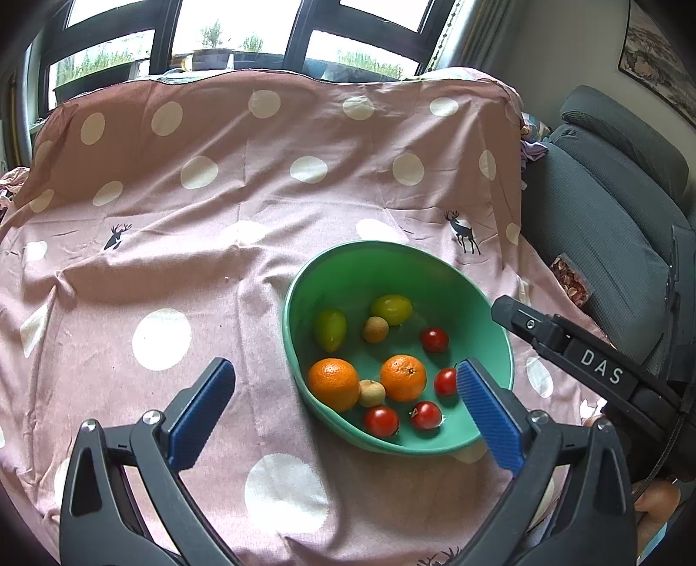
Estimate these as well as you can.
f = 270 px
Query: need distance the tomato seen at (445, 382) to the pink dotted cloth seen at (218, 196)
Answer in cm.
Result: 39.2 centimetres.
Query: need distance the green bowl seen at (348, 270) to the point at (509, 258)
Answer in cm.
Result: 43.1 centimetres.
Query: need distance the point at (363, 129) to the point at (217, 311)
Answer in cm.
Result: 45.7 centimetres.
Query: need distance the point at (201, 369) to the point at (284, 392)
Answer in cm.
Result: 8.7 centimetres.
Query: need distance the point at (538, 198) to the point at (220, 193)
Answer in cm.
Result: 74.1 centimetres.
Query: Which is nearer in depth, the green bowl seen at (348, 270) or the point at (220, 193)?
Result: The green bowl seen at (348, 270).
